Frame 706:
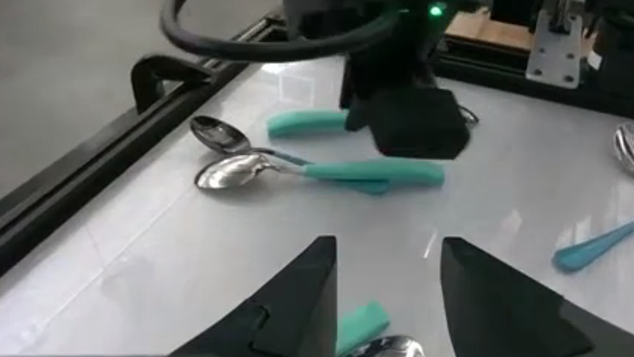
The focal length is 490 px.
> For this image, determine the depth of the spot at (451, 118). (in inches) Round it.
11 inches
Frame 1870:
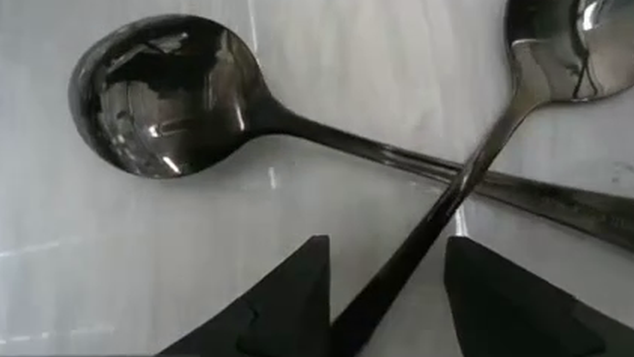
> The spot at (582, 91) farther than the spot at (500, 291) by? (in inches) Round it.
1 inch
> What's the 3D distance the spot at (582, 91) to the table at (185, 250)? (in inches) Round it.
4 inches
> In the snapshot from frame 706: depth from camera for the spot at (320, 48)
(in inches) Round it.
8 inches
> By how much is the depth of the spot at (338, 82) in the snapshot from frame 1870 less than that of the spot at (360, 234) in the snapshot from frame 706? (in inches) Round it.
9 inches
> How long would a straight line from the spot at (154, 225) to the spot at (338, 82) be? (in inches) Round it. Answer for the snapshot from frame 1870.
2 inches
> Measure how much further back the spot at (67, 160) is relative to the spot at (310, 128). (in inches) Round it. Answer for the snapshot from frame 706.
53 inches
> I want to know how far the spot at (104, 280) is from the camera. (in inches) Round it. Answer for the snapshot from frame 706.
12 inches
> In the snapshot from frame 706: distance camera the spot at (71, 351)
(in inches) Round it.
11 inches
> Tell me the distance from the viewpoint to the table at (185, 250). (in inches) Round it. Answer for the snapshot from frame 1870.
4 inches
